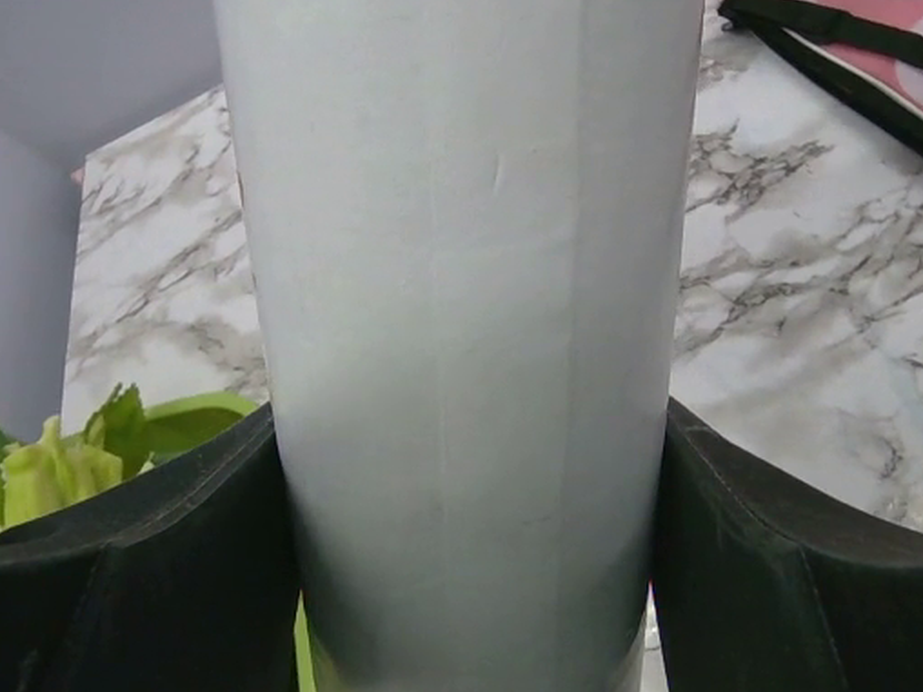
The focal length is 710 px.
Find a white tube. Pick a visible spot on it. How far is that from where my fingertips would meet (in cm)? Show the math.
Where the fingertips would meet: at (481, 398), depth ~ 14.9 cm
White tube: at (460, 59), depth ~ 7.0 cm
Forward = object depth - fingertip depth = 7.0 - 14.9 = -7.9 cm
Right of the fingertips ~ 0.1 cm
Down from the fingertips ~ -4.3 cm
Straight-line distance = sqrt(forward**2 + right**2 + down**2) = sqrt((-7.9)**2 + 0.1**2 + (-4.3)**2) = 9.0 cm
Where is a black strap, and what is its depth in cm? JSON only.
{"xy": [823, 26], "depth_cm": 40.7}
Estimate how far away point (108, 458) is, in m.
0.29
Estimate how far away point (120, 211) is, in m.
0.60
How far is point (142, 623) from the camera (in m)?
0.07
